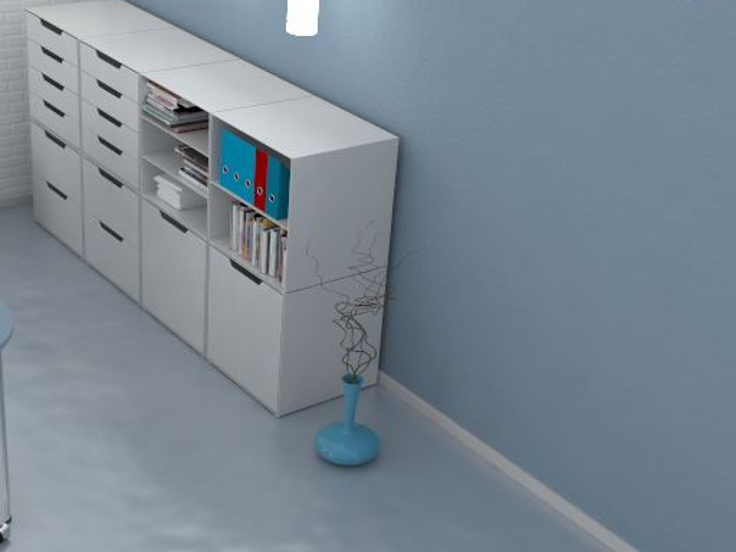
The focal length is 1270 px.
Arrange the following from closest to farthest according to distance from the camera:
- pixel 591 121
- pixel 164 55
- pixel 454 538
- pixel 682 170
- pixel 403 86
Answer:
1. pixel 682 170
2. pixel 591 121
3. pixel 454 538
4. pixel 403 86
5. pixel 164 55

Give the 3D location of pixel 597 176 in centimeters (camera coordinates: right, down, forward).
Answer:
(78, -34, 434)

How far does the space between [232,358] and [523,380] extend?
1333mm

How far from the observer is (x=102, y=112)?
6.17m

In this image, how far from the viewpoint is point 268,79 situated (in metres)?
5.63

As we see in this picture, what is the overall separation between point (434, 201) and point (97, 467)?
1662mm

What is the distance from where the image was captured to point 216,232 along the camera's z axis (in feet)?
17.8

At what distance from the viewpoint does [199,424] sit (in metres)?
5.20

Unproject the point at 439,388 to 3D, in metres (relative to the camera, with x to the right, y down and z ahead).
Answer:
(0.30, 0.47, 5.30)

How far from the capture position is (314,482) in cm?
490

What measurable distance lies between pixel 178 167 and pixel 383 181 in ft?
3.38

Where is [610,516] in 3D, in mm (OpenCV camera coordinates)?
(890, 884, 4654)

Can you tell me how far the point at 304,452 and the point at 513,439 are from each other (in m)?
0.83

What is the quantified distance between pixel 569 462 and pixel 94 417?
192 cm

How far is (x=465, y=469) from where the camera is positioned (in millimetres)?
5048

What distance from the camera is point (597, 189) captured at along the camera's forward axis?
14.3ft

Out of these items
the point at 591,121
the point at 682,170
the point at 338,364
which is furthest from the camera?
the point at 338,364

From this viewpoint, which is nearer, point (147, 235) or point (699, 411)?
point (699, 411)

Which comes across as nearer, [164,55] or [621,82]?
[621,82]

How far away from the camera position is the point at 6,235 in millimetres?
6672

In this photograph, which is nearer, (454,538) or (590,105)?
(590,105)

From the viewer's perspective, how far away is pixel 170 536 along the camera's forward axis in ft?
14.9

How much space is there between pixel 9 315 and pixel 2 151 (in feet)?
9.08
